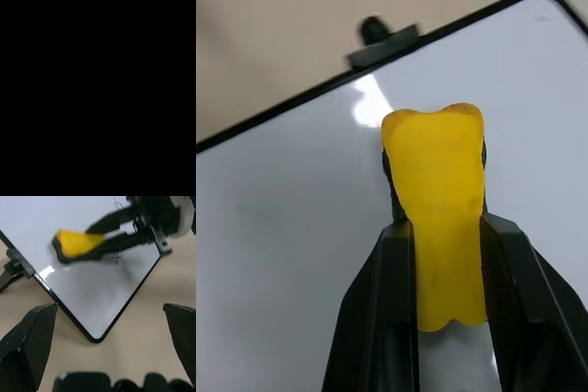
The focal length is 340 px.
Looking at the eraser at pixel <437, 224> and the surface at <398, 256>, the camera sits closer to the surface at <398, 256>.
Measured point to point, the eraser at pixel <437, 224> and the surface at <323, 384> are 5 cm apart.
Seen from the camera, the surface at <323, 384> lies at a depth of 6 cm.
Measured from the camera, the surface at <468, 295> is 10 cm away.
